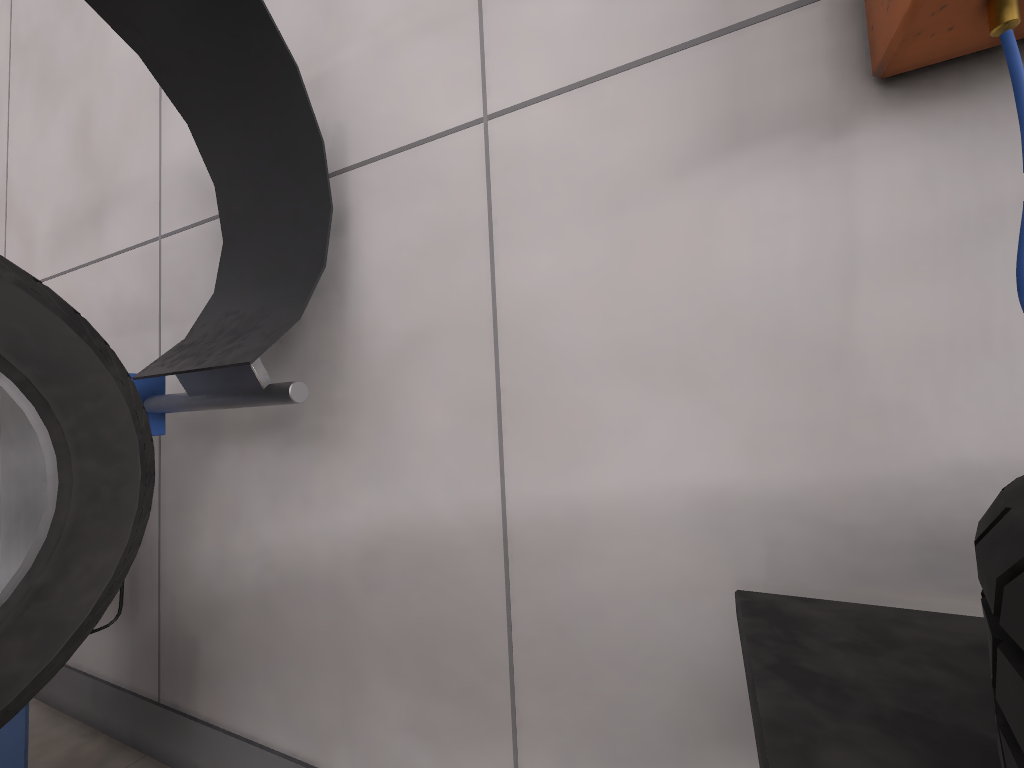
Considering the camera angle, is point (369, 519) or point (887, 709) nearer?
point (887, 709)

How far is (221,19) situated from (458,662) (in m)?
1.093

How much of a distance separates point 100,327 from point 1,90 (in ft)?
3.804

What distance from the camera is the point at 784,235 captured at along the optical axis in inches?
20.04

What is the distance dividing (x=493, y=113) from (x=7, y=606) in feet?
2.789

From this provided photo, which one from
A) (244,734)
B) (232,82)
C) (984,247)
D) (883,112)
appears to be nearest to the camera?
(984,247)

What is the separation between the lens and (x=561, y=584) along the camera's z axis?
60.6 centimetres

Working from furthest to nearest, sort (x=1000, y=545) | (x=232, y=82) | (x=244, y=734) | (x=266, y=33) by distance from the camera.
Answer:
(x=244, y=734)
(x=232, y=82)
(x=266, y=33)
(x=1000, y=545)

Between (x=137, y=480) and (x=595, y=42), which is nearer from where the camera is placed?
(x=137, y=480)

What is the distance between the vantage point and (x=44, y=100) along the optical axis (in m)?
1.353

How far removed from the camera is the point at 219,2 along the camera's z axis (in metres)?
0.669

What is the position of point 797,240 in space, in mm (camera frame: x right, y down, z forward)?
(337, -170, 503)

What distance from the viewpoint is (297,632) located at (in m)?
0.814

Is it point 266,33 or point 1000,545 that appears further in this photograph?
point 266,33

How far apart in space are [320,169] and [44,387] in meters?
0.508

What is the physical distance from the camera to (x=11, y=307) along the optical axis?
1.454 feet

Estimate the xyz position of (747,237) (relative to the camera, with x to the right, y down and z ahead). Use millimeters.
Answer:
(290, -181, 525)

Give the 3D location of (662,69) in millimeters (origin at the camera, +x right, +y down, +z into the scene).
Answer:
(203, -424, 574)

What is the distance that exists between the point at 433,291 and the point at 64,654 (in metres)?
0.627

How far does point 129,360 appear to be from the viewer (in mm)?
1093

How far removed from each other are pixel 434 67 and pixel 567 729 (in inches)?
41.53

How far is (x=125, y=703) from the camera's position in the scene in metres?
1.030

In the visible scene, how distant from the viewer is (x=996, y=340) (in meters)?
0.430
